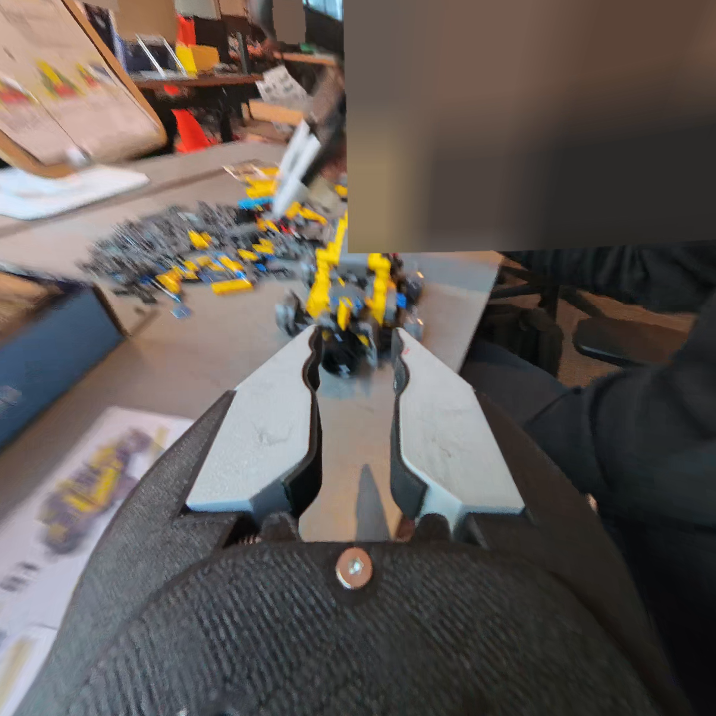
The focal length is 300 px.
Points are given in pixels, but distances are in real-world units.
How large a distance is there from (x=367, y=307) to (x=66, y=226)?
18.48 inches

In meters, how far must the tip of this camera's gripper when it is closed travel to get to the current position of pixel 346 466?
0.100

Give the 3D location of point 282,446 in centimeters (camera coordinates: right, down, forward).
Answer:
(-1.9, 2.2, 7.5)

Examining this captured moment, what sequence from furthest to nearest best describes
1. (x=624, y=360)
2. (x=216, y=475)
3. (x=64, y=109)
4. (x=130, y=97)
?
1. (x=130, y=97)
2. (x=64, y=109)
3. (x=624, y=360)
4. (x=216, y=475)

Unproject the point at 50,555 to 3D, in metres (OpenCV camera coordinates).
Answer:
(-0.158, 0.101, 0.154)

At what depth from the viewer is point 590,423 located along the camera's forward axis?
0.846ft

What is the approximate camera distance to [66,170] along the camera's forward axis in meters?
0.387

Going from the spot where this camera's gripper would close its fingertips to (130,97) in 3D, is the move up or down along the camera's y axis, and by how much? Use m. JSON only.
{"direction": "up", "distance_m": 0.434}

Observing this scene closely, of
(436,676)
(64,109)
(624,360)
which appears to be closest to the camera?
(436,676)

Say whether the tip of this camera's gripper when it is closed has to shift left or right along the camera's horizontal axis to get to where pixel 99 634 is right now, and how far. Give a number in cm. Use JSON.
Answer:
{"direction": "left", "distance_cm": 3.9}

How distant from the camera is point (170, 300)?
0.314 m

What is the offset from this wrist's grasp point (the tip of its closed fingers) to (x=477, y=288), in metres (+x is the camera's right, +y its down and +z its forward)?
(0.146, -0.070, 0.214)

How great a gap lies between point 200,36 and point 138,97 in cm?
425.9

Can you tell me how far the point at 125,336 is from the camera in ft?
0.884

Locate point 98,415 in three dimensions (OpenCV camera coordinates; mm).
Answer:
(-185, 41, 214)

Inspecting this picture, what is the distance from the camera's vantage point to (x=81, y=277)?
33.3cm

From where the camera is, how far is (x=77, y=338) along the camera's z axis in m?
0.225

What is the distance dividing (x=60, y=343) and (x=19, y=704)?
0.631 feet

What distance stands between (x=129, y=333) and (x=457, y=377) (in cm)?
29.5

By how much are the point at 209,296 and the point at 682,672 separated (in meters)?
0.419

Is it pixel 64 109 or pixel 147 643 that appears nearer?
pixel 147 643

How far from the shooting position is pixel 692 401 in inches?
7.91

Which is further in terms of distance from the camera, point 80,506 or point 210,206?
point 210,206

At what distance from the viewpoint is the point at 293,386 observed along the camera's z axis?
9.5 cm

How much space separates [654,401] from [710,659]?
145mm

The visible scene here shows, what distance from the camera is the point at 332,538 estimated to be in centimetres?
17.0

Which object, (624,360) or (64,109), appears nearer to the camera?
(624,360)
